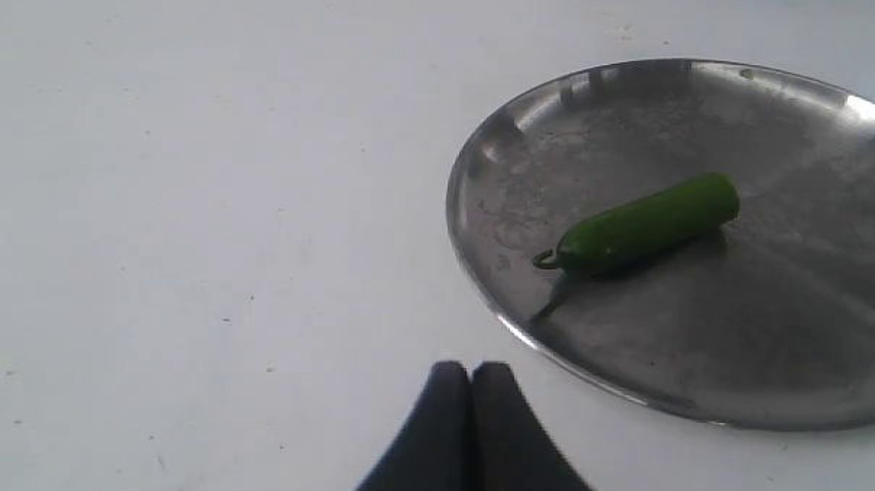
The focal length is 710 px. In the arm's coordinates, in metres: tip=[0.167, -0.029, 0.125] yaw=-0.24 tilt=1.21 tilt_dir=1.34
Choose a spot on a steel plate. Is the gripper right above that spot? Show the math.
Steel plate: at (811, 359)
Spot straight below the gripper: below the picture
Error right in the picture ≈ 0.131 m
Error up in the picture ≈ 0.104 m
Picture right, in the arm's axes = (cos(yaw), sin(yaw)) = (cos(-0.24), sin(-0.24)) = (0.971, -0.238)
Picture up, in the arm's axes = (-sin(yaw), cos(yaw)) = (0.238, 0.971)
Move = error right * picture right + error up * picture up = 0.131 * (0.971, -0.238) + 0.104 * (0.238, 0.971) = (0.152, 0.070) m
New position = tip + move = (0.167, -0.029) + (0.152, 0.070) = (0.319, 0.041) m
Distance to move = sqrt(0.152^2 + 0.070^2) = 0.167 m
Lined up (within 0.02 m)? 0.167 >= 0.02, so no
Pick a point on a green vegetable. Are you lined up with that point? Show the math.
Green vegetable: at (648, 222)
Spot straight below the gripper: below the picture
Error right in the picture ≈ 0.077 m
Error up in the picture ≈ 0.163 m
Picture right, in the arm's axes = (cos(yaw), sin(yaw)) = (cos(-0.24), sin(-0.24)) = (0.971, -0.238)
Picture up, in the arm's axes = (-sin(yaw), cos(yaw)) = (0.238, 0.971)
Move = error right * picture right + error up * picture up = 0.077 * (0.971, -0.238) + 0.163 * (0.238, 0.971) = (0.114, 0.140) m
New position = tip + move = (0.167, -0.029) + (0.114, 0.140) = (0.281, 0.111) m
Distance to move = sqrt(0.114^2 + 0.140^2) = 0.181 m
Lined up (within 0.02 m)? 0.181 >= 0.02, so no
